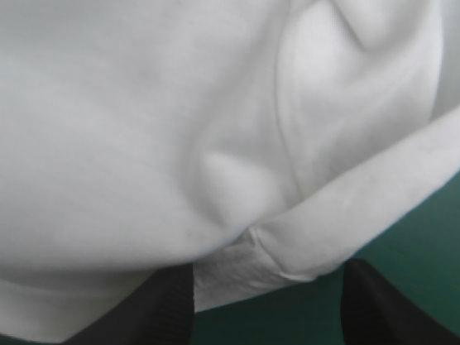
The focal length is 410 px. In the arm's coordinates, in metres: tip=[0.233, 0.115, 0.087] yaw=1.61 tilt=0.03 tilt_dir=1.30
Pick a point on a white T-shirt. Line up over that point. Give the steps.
White T-shirt: pixel (245, 138)
Where the gripper would land: (268, 286)
Gap right in the picture ~ -0.007 m
Gap up in the picture ~ 0.045 m
Picture right, in the arm's axes = (cos(yaw), sin(yaw)) = (cos(1.61), sin(1.61)) = (-0.039, 0.999)
Picture up, in the arm's axes = (-sin(yaw), cos(yaw)) = (-0.999, -0.039)
Move = gap right * picture right + gap up * picture up = -0.007 * (-0.039, 0.999) + 0.045 * (-0.999, -0.039) = (-0.045, -0.009) m
Target = tip + move = (0.233, 0.115) + (-0.045, -0.009) = (0.188, 0.106) m
Length of the move = sqrt((-0.045)**2 + (-0.009)**2) = 0.046 m
Lined up already (within 0.02 m)? 0.046 >= 0.02, so no
